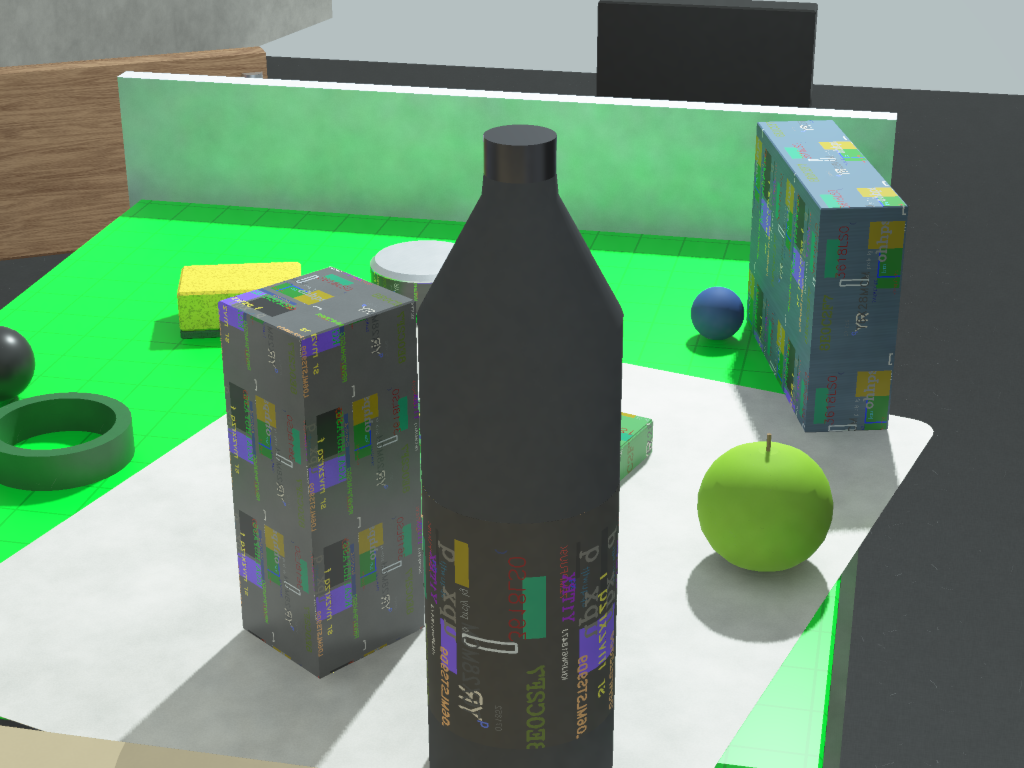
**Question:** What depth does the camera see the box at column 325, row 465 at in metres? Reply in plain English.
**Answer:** Approximately 0.877 m.

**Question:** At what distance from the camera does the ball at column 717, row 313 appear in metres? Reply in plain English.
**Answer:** Estimated at 1.302 m.

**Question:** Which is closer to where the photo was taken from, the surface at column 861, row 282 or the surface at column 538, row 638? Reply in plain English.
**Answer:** I'd say the surface at column 538, row 638.

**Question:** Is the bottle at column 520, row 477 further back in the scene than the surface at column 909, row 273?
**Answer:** no

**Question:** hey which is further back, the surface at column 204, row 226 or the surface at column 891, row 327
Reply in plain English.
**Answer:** The farther one is the surface at column 204, row 226.

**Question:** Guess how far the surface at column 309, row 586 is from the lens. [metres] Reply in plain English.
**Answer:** 0.900 m, roughly.

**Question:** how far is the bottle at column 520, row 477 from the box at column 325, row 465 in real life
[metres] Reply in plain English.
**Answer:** 0.165 m or so.

